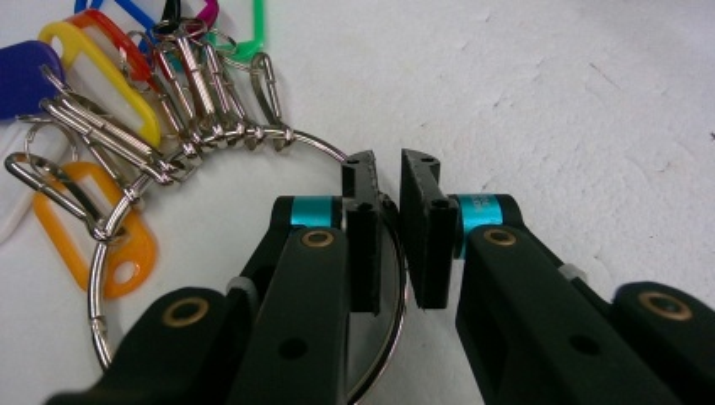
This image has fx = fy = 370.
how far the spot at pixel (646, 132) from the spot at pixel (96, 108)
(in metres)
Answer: 0.180 metres
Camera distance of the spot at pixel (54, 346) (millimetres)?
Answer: 95 millimetres
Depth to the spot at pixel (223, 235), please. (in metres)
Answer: 0.108 metres
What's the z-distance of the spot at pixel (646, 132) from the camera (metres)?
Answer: 0.124 metres
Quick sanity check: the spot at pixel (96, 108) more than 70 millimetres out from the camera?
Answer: Yes
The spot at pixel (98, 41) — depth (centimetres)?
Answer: 11.6 centimetres
